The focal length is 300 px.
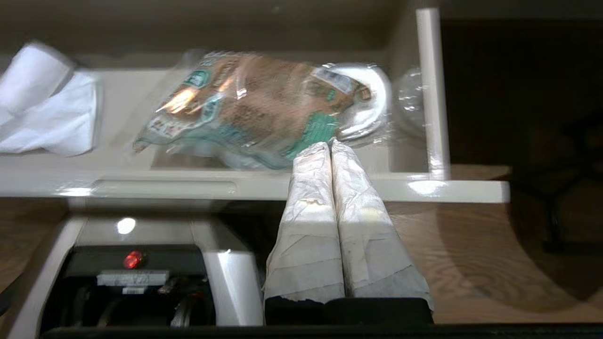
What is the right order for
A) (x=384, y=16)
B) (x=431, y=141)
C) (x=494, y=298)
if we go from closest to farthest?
1. (x=431, y=141)
2. (x=384, y=16)
3. (x=494, y=298)

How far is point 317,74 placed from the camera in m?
0.281

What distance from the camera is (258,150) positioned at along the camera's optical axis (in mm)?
258

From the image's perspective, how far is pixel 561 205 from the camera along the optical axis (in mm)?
802

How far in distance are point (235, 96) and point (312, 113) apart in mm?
71

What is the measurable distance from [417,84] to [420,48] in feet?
0.104

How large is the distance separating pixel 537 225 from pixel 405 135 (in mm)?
716

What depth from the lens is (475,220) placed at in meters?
0.794

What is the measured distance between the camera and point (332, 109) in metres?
0.275

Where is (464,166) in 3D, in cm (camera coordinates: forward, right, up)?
(81.7, 43.3, 1.4)

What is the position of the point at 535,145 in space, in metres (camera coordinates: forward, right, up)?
(0.832, 0.640, 0.073)

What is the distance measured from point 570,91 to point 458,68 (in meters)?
0.320

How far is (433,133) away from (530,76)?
0.862 meters

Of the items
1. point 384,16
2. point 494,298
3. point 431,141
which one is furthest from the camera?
point 494,298

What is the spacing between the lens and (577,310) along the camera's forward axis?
74.4 cm

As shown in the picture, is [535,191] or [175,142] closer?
[175,142]

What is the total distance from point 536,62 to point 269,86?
3.216ft

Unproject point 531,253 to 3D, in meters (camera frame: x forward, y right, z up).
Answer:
(0.775, 0.584, -0.207)

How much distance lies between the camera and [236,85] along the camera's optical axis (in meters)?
0.279

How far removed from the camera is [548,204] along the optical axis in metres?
0.794

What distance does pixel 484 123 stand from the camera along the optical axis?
84.8 centimetres

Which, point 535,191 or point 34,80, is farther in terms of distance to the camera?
point 535,191
